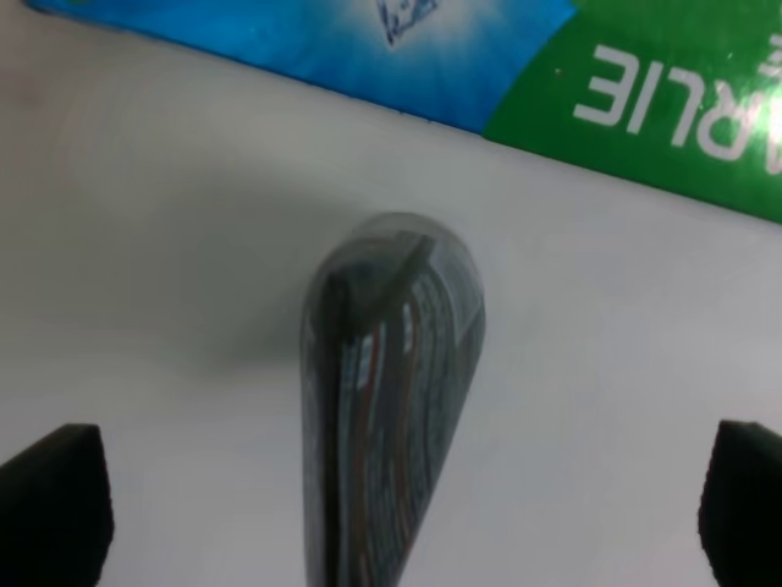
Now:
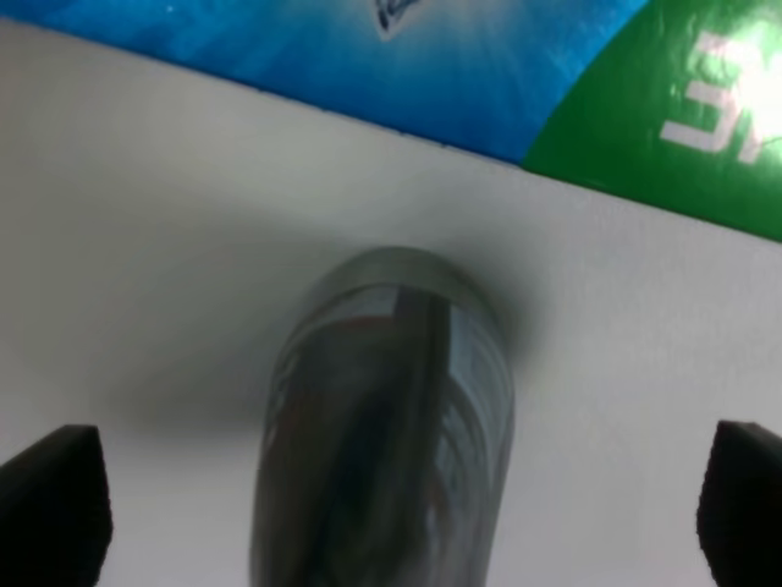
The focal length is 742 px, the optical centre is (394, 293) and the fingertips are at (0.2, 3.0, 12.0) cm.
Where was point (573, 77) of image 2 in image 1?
[516, 73]
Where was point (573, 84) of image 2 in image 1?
[516, 78]
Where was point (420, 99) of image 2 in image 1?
[414, 90]
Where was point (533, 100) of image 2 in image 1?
[489, 90]
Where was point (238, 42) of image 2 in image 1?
[295, 53]
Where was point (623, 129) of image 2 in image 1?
[549, 109]
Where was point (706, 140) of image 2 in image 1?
[605, 117]
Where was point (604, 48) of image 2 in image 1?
[536, 54]
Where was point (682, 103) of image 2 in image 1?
[587, 92]
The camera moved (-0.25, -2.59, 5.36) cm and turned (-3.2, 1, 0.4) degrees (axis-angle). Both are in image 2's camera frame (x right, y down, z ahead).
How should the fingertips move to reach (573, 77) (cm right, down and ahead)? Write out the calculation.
Match in image 1: (516, 73)
Lens distortion: small
Corrected for the turn = (516, 73) rotated by (3.2, -1, -0.4) degrees = (503, 27)
Parallax in x = 503 - 573 = -70 px
Pixels from centre = 503 - 394 = 109 px
Depth = (focal length · move right - pixels from centre · move ahead) / parallax = (742 · (-0.25) - 109 · 5.36) / (-70) = (-185.5 - 584.24) / (-70) = -769.74 / (-70) = 11.0 cm
Right of the camera = (x - centre x) · depth / focal length = (573 - 394) · 11.0 / 742 = 2.7 cm
Down from the camera = (y - centre y) · depth / focal length = (77 - 293) · 11.0 / 742 = -3.2 cm
From the fingertips = (right, down, depth) - fingertips = (2.7, -3.2, 11.0) - (0.2, 3.0, 12.0) = (2.5, -6.2, -1.0) cm
Would the fingertips close on that exact spot? no
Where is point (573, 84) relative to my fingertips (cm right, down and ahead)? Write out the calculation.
Match in image 1: (516, 78)
Lens distortion: small
Corrected for the turn = (516, 78) rotated by (3.2, -1, -0.4) degrees = (503, 32)
Parallax in x = 503 - 573 = -70 px
Pixels from centre = 503 - 394 = 109 px
Depth = (focal length · move right - pixels from centre · move ahead) / parallax = (742 · (-0.25) - 109 · 5.36) / (-70) = (-185.5 - 584.24) / (-70) = -769.74 / (-70) = 11.0 cm
Right of the camera = (x - centre x) · depth / focal length = (573 - 394) · 11.0 / 742 = 2.7 cm
Down from the camera = (y - centre y) · depth / focal length = (84 - 293) · 11.0 / 742 = -3.1 cm
From the fingertips = (right, down, depth) - fingertips = (2.7, -3.1, 11.0) - (0.2, 3.0, 12.0) = (2.5, -6.1, -1.0) cm
Would the fingertips close on that exact spot? no
